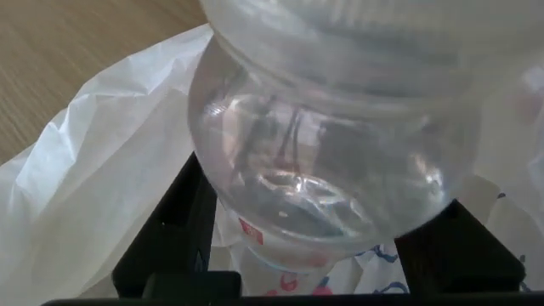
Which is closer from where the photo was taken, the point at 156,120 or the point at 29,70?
the point at 156,120

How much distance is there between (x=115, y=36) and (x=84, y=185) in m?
0.20

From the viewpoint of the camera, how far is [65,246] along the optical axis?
145 millimetres

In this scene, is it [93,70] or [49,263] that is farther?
[93,70]

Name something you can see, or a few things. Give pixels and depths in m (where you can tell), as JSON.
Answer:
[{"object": "bag", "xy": [102, 170], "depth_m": 0.139}, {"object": "bottle", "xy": [323, 144]}]

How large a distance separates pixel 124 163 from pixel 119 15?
0.23 m

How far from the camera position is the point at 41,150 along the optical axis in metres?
0.13

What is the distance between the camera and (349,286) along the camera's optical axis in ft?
0.55

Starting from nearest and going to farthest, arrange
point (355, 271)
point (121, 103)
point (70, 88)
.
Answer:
point (121, 103) < point (355, 271) < point (70, 88)

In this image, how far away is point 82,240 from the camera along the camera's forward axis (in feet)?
0.49

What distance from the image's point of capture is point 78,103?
0.12 meters

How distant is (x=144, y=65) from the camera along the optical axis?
0.397ft

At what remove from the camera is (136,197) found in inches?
6.01

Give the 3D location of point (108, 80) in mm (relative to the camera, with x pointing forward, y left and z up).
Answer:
(125, 73, 32)

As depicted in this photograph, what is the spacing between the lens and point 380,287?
168 mm

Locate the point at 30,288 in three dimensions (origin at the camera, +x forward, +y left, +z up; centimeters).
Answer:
(14.1, 12.3, -7.1)

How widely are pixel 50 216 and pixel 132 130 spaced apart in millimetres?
62
